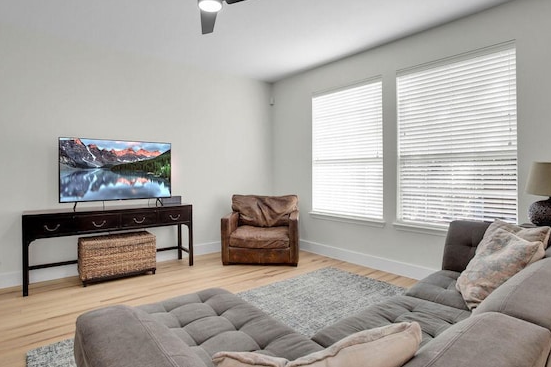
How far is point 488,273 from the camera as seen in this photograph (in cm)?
177

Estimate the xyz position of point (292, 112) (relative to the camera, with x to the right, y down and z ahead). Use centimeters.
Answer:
(27, -112, 508)

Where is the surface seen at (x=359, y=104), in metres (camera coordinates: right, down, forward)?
(1.08, -1.02, 4.11)

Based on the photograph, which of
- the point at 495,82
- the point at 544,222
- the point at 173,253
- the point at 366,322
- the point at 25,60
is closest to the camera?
the point at 366,322

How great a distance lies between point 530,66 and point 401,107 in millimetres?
1216

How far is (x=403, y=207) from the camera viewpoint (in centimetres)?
369

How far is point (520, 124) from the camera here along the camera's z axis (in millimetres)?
2778

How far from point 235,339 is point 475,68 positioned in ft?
10.5

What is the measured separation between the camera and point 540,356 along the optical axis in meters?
0.74

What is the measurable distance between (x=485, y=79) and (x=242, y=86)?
3.35 meters

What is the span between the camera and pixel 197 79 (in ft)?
15.2

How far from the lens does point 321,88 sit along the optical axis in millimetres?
4580

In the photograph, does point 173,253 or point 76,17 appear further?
point 173,253

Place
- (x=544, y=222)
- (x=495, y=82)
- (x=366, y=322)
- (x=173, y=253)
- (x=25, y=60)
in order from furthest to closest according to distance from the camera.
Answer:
(x=173, y=253) → (x=25, y=60) → (x=495, y=82) → (x=544, y=222) → (x=366, y=322)

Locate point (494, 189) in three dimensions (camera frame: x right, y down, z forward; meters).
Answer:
(2.03, 0.05, 2.96)

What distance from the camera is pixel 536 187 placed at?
229 centimetres

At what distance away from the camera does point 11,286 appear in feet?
11.4

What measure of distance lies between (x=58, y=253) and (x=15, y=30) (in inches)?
94.9

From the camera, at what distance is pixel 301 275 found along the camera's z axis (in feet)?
12.2

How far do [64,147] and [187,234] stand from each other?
186 centimetres

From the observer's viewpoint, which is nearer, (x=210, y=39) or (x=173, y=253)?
(x=210, y=39)

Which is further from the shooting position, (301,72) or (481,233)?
(301,72)

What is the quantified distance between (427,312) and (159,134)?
3759mm
